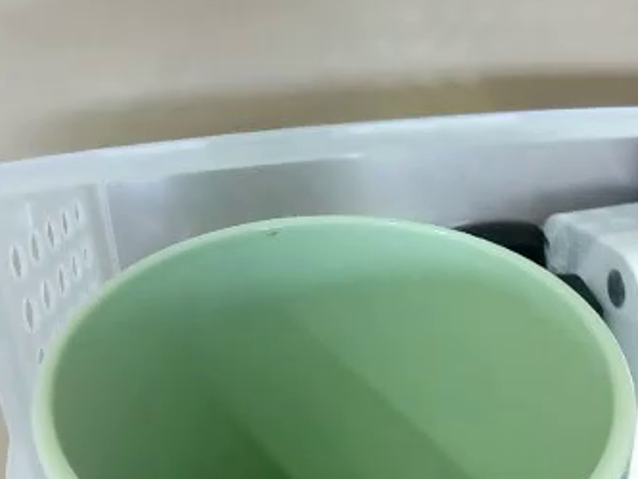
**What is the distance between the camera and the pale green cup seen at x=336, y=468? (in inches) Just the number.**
5.6

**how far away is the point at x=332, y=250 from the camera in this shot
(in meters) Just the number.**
0.126

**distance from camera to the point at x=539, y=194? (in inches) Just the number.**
8.6

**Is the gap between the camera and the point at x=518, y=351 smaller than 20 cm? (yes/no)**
yes

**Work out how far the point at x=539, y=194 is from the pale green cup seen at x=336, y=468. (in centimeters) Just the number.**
12.1

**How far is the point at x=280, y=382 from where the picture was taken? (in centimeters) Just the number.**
13.4

